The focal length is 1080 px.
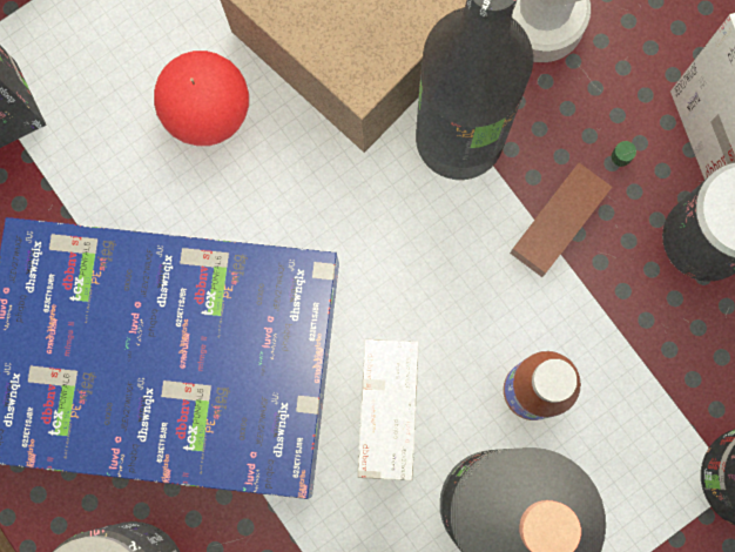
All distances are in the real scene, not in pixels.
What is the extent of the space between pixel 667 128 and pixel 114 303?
48.4 cm

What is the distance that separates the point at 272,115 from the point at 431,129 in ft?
0.566

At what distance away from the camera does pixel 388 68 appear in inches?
32.99

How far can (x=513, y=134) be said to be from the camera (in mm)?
927

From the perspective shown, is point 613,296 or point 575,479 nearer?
point 575,479

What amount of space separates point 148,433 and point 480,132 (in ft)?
1.121

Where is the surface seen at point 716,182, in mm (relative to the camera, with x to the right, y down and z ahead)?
(259, -69, 804)

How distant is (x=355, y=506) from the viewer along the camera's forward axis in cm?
87.7

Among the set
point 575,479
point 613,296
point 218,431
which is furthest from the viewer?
point 613,296

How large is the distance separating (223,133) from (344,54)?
0.400ft

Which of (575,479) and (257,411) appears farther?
(257,411)

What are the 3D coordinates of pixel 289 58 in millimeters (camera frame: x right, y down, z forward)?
(-61, -171, 853)

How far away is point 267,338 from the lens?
847mm

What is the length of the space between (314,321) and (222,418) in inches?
4.06

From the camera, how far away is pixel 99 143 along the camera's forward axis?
0.931 m

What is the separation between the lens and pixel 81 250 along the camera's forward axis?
861mm

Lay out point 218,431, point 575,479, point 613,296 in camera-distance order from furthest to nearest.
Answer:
point 613,296
point 218,431
point 575,479

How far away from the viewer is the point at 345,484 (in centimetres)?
88.0

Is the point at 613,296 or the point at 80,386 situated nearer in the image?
the point at 80,386

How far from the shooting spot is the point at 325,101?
878 millimetres

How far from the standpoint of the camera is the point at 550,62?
36.88 inches

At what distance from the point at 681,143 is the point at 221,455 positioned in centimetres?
46.3

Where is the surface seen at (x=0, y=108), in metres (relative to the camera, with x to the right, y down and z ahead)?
(-0.293, -0.133, 0.864)
